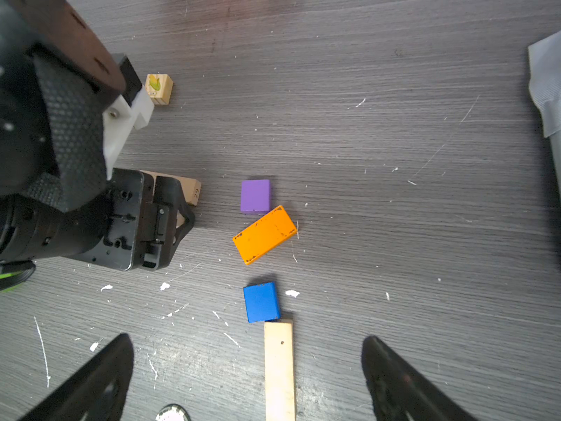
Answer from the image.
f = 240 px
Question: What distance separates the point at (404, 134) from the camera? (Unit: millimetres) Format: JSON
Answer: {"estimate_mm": 245}

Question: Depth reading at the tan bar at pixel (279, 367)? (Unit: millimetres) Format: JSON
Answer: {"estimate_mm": 205}

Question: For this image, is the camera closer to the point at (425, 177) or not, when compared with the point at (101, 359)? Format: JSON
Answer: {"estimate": false}

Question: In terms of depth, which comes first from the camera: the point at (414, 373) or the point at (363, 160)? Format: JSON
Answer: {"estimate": "point at (414, 373)"}

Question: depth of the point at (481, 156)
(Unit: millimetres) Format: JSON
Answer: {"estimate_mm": 234}

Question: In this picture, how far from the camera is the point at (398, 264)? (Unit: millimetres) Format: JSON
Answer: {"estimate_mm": 224}

